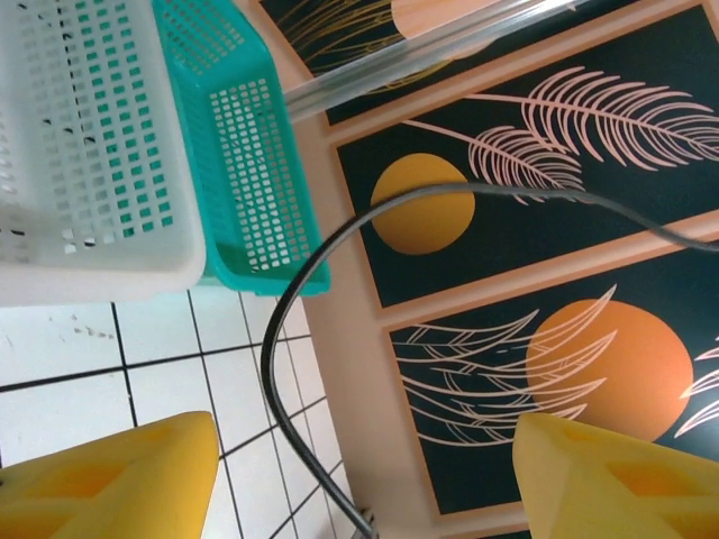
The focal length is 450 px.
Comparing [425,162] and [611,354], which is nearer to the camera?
[611,354]

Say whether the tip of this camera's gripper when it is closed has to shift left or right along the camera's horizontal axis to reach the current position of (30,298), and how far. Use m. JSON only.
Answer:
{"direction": "left", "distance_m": 0.135}

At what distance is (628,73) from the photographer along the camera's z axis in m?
0.693

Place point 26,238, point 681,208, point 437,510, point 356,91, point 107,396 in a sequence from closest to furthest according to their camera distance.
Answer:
point 26,238, point 107,396, point 681,208, point 437,510, point 356,91

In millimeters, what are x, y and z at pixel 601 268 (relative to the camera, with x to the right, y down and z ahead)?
(379, -5, 685)

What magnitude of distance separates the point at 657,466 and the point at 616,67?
0.808 m

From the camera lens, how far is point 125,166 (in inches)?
12.06

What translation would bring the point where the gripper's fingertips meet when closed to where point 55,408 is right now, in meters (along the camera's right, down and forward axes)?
(-0.195, 0.053, 0.189)

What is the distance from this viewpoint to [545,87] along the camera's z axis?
0.727 m

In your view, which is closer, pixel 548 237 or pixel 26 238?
pixel 26 238

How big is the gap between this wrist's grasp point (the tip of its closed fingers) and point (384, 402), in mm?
694

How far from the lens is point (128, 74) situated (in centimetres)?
31.5

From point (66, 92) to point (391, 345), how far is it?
0.583 m

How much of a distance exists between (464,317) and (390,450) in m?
0.259

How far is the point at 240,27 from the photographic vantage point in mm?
536

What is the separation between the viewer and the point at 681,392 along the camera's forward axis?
643mm

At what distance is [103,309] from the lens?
34.3 centimetres

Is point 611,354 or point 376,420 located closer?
point 611,354

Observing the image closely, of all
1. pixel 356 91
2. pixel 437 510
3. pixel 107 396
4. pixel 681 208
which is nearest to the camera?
pixel 107 396

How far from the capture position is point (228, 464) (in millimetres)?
429

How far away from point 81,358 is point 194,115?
0.359m

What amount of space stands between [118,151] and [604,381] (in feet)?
2.302

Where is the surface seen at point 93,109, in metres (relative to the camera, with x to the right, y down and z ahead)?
(-0.187, -0.116, 0.313)

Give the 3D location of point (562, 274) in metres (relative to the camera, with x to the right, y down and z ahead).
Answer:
(0.325, 0.004, 0.701)

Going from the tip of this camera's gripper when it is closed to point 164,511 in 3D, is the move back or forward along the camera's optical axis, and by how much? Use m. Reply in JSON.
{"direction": "back", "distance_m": 0.023}

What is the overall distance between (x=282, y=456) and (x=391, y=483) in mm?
294

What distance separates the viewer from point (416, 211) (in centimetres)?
77.4
